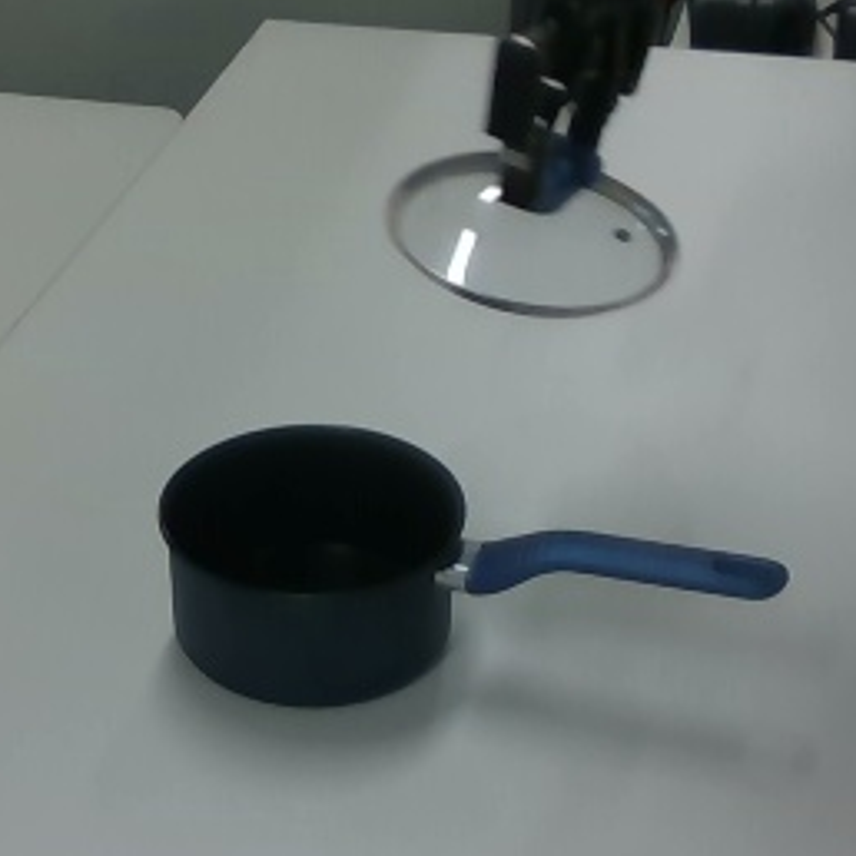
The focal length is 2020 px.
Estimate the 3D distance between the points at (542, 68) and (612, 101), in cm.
10.4
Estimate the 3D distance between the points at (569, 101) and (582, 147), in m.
0.080
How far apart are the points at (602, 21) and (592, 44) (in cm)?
2.1
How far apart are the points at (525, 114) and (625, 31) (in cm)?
8.3
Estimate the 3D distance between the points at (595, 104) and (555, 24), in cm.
9.1
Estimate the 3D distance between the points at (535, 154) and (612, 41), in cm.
7.3
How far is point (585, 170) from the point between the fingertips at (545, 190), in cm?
3.2
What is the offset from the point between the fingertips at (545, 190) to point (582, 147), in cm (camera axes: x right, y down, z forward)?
2.3, -2.7, 0.8
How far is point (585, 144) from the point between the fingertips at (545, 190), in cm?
3.7
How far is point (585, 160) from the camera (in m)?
1.175
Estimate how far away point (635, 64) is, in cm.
115.5
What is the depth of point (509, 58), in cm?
106.9
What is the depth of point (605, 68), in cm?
113.0
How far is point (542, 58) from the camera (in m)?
1.060
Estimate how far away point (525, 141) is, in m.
1.089
